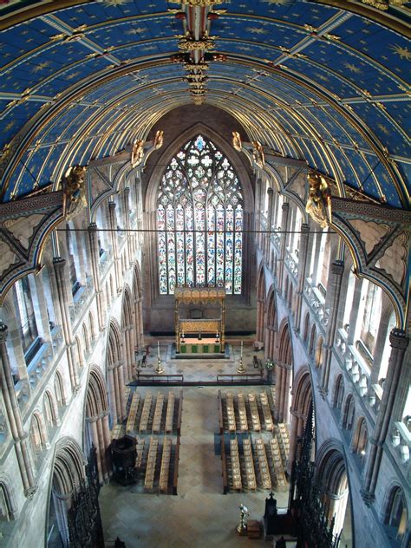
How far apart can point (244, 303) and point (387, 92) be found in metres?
30.4

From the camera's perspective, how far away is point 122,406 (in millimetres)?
30391

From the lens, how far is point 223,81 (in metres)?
19.8

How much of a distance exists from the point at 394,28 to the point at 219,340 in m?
31.3

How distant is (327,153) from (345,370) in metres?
7.73

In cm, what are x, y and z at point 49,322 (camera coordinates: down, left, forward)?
(179, 578, 1891)

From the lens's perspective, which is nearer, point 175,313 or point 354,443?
point 354,443

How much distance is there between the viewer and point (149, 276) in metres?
39.8

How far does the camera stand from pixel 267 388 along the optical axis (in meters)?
33.8

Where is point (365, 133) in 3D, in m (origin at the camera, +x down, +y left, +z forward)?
(-3.69, -4.19, 13.32)

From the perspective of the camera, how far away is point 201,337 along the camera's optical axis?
3841 centimetres

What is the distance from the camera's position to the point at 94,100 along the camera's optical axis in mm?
16734

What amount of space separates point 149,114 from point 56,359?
54.0 ft

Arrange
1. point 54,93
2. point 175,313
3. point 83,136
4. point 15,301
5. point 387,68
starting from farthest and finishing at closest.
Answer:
point 175,313, point 83,136, point 15,301, point 54,93, point 387,68

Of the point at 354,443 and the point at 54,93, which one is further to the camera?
the point at 354,443

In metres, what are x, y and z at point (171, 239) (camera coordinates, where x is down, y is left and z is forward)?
(-2.67, 2.67, 39.66)

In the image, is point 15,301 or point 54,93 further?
point 15,301

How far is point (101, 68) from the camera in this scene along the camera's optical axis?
44.7 feet

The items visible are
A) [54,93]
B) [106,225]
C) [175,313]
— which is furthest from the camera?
[175,313]

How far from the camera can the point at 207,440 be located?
96.7 feet

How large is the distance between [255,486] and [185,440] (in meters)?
5.49

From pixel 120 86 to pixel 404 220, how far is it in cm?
1032

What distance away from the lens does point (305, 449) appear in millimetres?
21141
